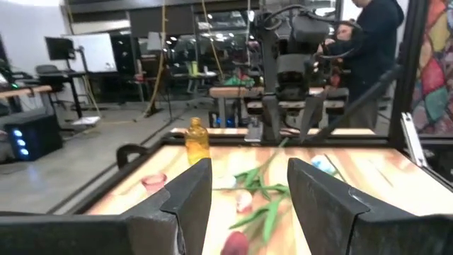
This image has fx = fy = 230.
### Distance of the leaf at pixel (252, 216) from the gripper fingertips (cm)? Just the number.
33

